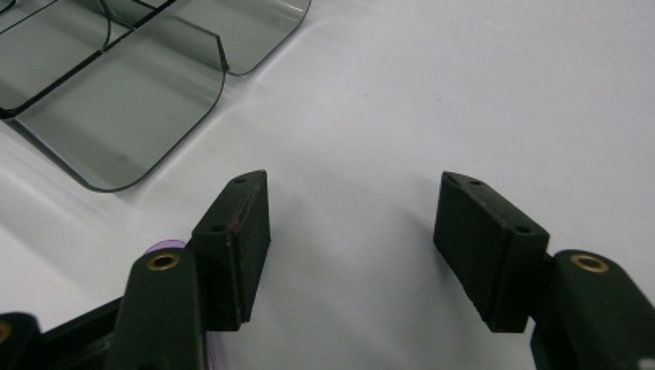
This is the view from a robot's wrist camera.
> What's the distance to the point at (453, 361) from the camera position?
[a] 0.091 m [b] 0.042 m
a
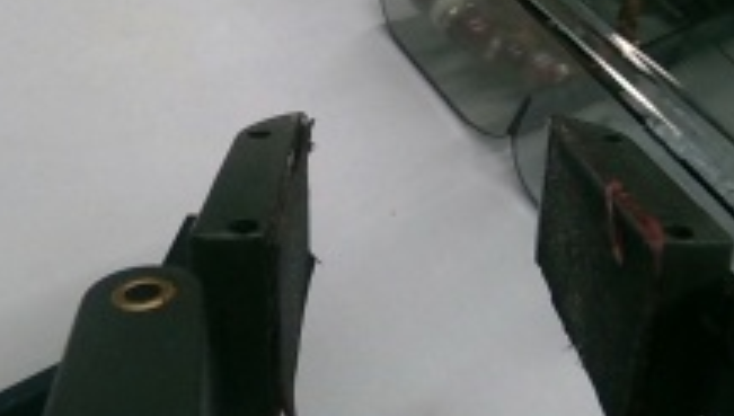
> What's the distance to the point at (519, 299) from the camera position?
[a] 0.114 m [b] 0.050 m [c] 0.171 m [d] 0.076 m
c
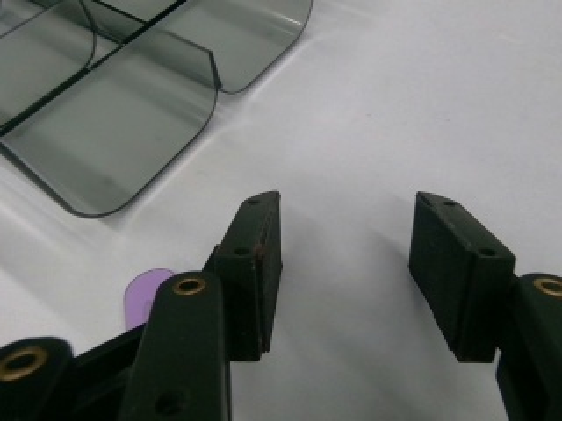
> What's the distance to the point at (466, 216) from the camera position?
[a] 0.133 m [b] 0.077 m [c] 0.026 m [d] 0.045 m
b
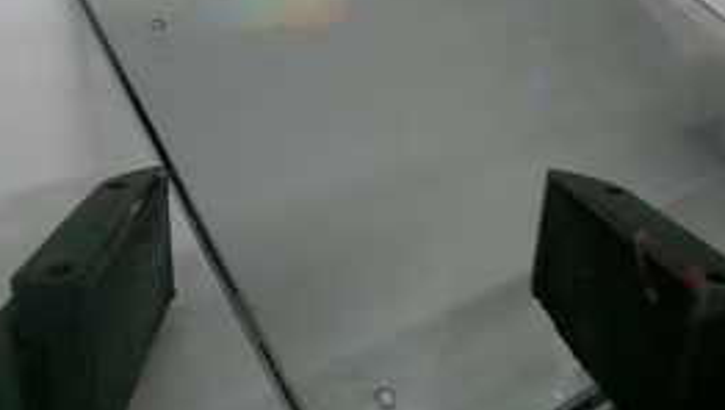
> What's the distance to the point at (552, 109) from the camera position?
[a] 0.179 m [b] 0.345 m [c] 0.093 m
a
